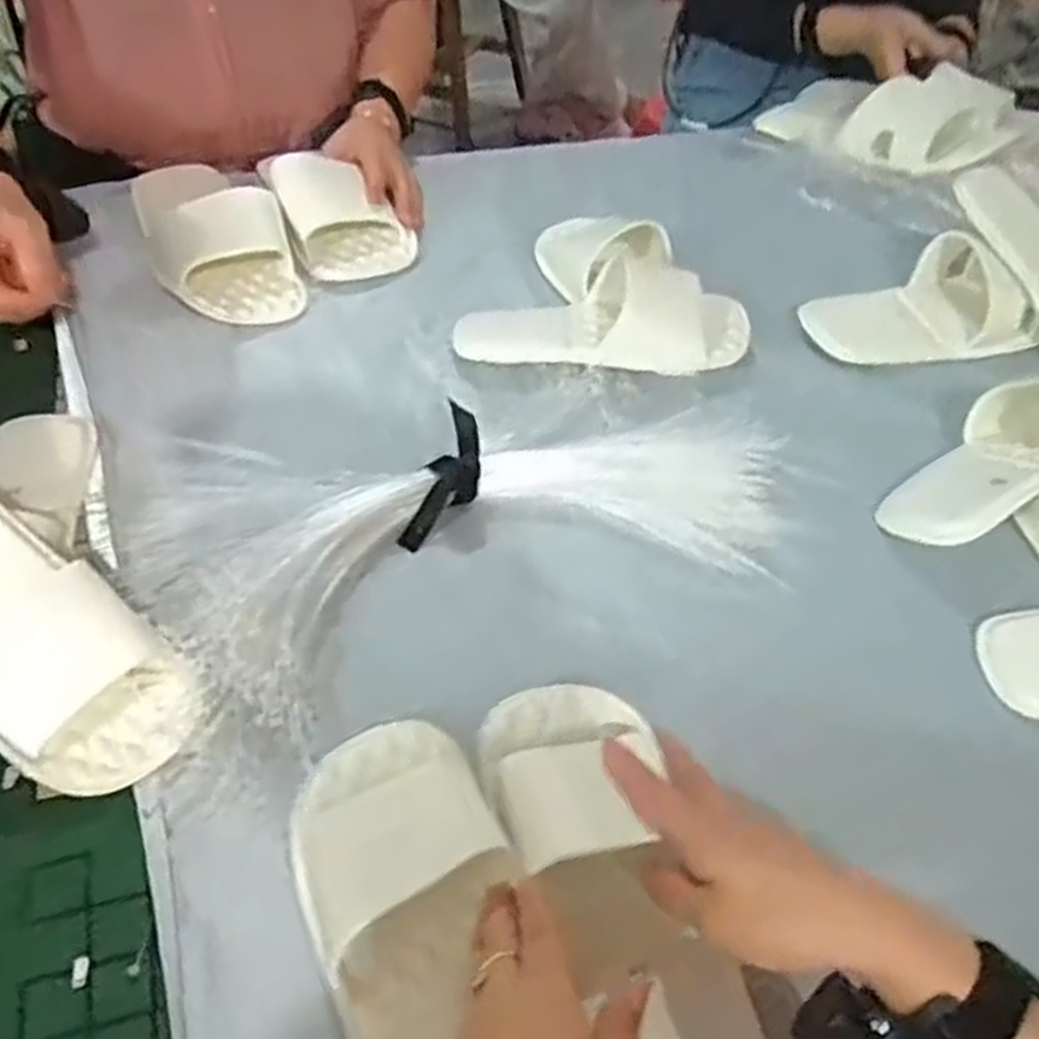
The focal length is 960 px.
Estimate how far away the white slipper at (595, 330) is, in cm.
78.4
